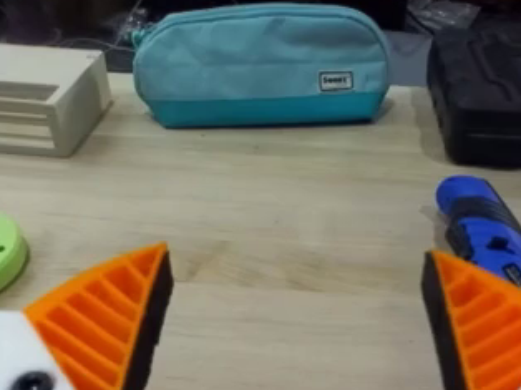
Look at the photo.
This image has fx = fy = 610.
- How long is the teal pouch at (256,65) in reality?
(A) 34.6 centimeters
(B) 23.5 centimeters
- (B)
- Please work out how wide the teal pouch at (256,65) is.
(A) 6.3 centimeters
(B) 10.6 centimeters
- (B)
